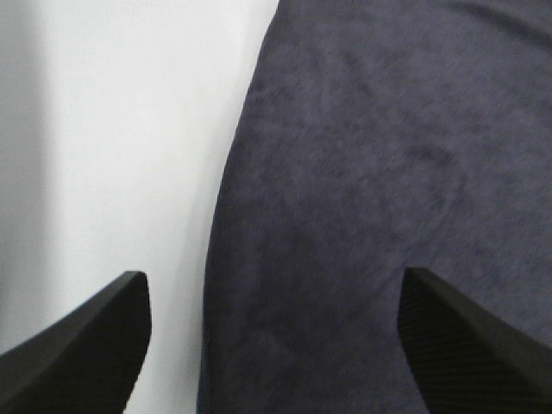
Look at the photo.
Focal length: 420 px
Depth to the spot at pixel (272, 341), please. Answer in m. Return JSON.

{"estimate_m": 0.231}

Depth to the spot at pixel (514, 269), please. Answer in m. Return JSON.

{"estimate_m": 0.264}

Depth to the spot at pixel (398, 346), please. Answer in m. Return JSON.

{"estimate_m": 0.238}

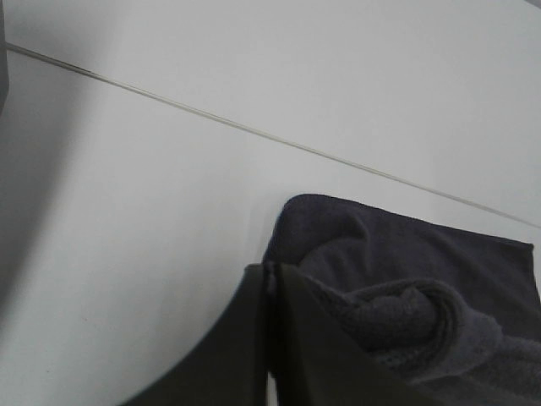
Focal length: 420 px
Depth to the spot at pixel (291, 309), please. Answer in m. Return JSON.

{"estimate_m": 0.091}

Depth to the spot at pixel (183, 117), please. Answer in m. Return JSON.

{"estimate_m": 0.357}

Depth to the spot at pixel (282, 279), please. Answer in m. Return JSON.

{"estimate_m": 0.105}

